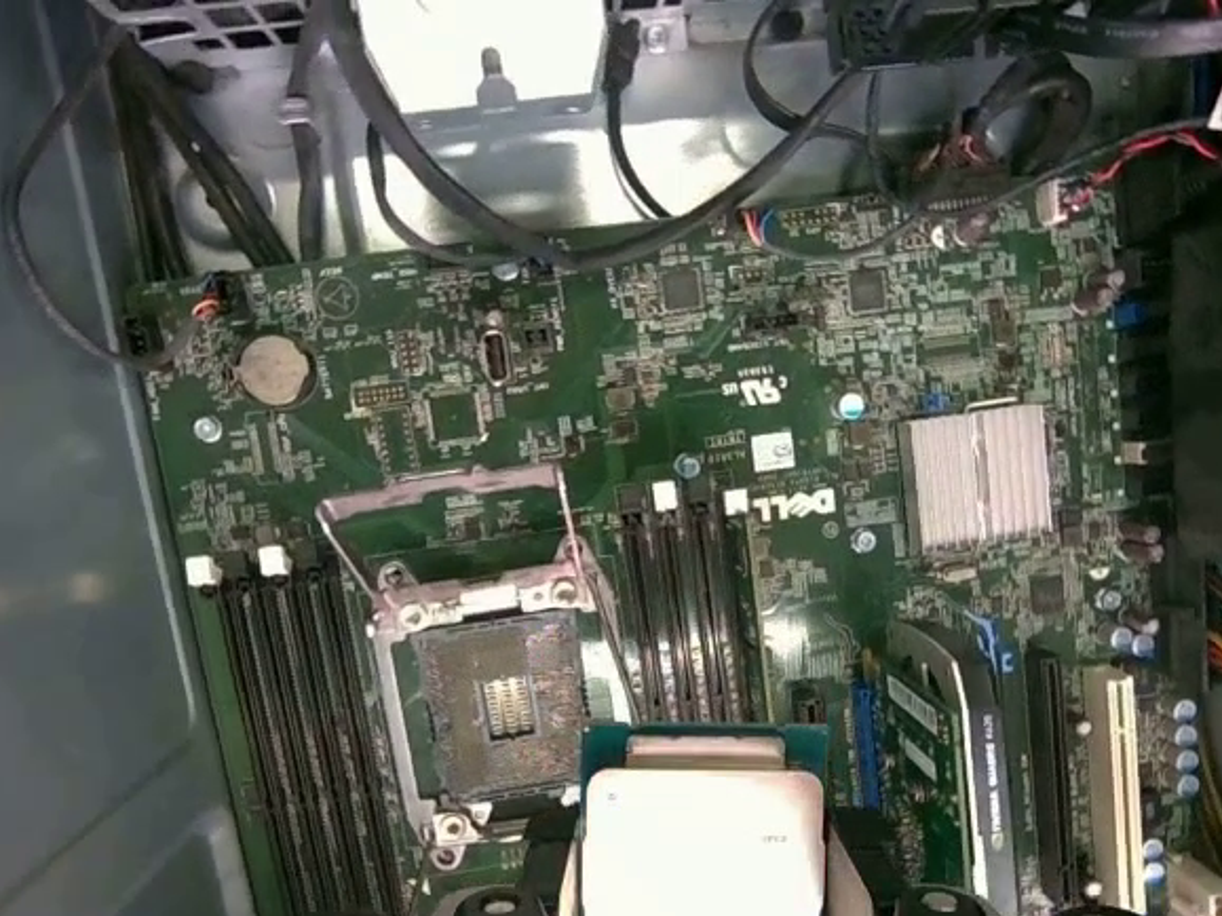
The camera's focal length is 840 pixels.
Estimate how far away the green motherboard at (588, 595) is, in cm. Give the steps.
Physical span ≈ 30.5 cm
Edge pixels: (196, 623), (1126, 557)
Span in pixels = √((1126 - 196)² + (623 - 557)²) = 932 px
Distance = focal length × physical span / span in pixels = 840 × 30.5 / 932 = 27.5 cm
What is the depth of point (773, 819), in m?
0.144
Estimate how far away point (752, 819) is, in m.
0.144
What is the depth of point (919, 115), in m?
0.269
